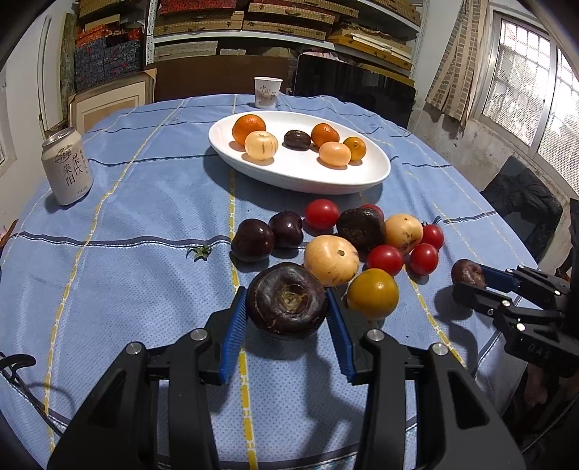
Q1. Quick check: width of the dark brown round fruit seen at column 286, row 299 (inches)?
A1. Best guess: 1.6 in.

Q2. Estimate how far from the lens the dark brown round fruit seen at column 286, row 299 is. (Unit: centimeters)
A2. The dark brown round fruit seen at column 286, row 299 sits about 10.8 cm away.

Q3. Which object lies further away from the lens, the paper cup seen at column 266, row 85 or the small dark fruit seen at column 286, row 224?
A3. The paper cup, by depth.

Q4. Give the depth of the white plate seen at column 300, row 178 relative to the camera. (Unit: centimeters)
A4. Its depth is about 19.7 cm.

